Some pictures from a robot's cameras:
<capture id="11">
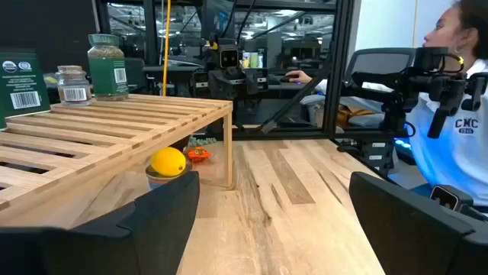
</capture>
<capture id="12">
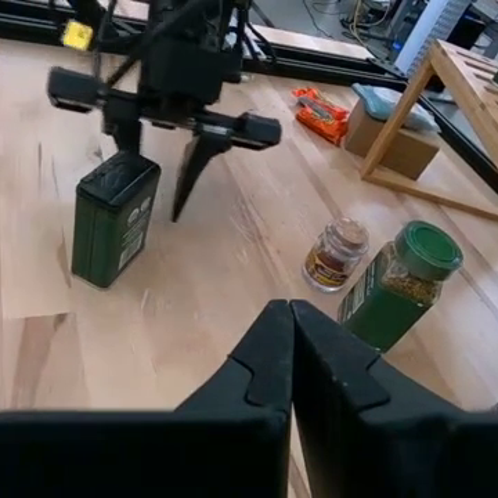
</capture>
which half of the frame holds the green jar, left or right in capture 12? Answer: right
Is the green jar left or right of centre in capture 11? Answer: left
